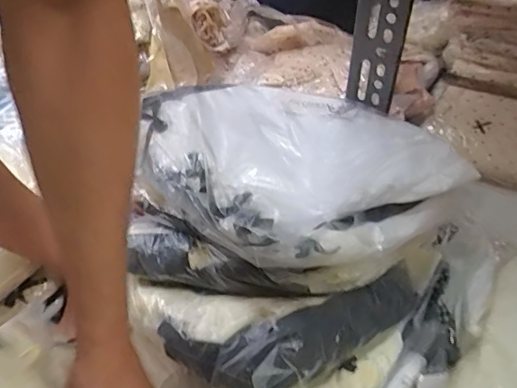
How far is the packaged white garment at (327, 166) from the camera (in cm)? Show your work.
Endpoints: (140, 143), (479, 177)
Real size ≈ 38.1 cm
Size in pixels = √((479 - 140)² + (177 - 143)²) = 341 px
Focal length ≈ 470 px
Depth = focal length · real size / size in pixels = 470 · 38.1 / 341 = 52.5 cm
